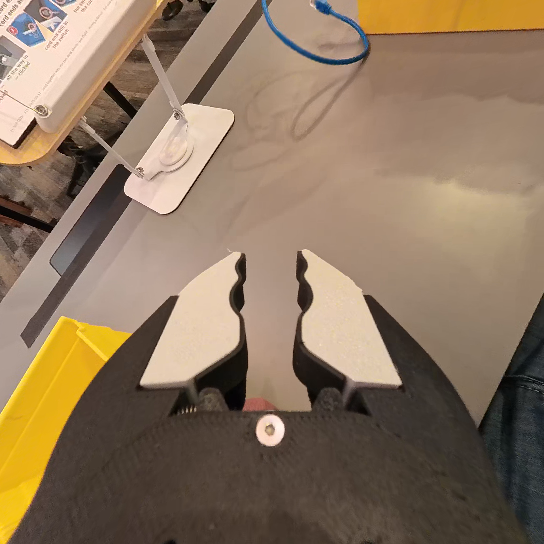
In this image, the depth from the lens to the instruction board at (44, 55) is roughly 25.1 centimetres.
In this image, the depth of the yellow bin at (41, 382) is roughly 24.8 centimetres.
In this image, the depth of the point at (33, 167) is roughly 234.6 centimetres.
